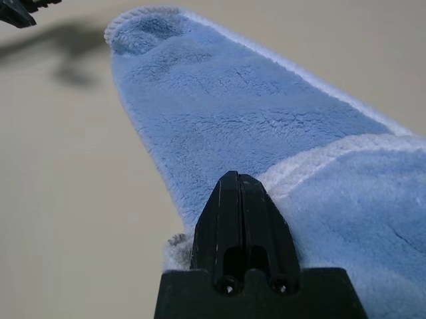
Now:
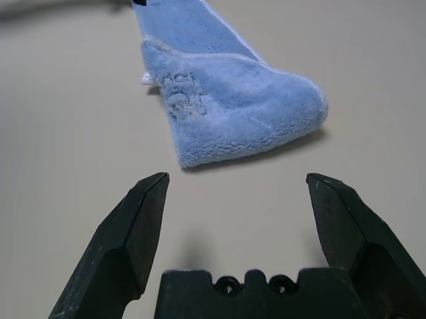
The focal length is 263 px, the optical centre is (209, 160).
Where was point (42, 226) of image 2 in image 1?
out of view
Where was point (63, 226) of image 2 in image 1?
out of view
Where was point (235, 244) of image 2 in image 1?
out of view
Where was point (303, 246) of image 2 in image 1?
out of view
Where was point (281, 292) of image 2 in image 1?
on the gripper
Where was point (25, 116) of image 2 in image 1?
out of view
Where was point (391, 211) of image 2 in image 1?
out of view
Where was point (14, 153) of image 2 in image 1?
out of view
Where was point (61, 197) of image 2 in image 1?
out of view
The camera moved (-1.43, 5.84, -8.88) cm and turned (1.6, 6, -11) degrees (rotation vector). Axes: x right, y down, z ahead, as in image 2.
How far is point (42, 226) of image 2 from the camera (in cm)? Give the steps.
In image 1: out of view, so can't triangulate
Depth by eye ≈ 16.5 cm
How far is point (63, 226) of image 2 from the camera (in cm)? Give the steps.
In image 1: out of view, so can't triangulate
Depth by eye ≈ 16.5 cm
